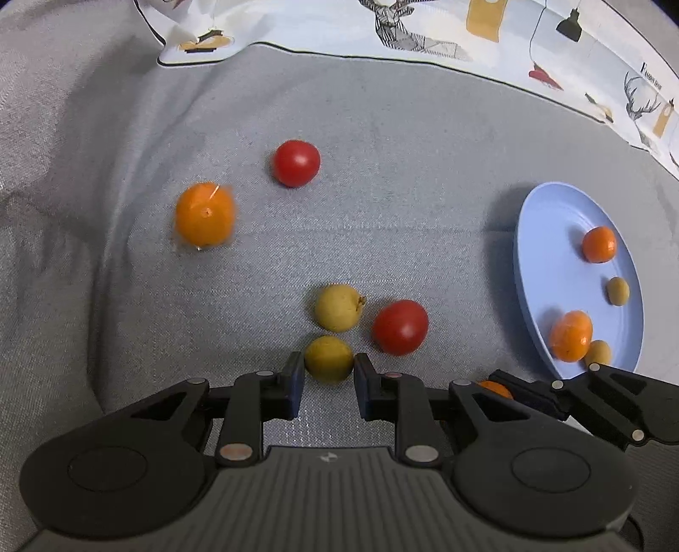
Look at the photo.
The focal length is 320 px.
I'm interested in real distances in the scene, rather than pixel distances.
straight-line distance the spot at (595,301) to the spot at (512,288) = 11.4 cm
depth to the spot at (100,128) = 14.9 cm
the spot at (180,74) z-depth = 23.2 cm
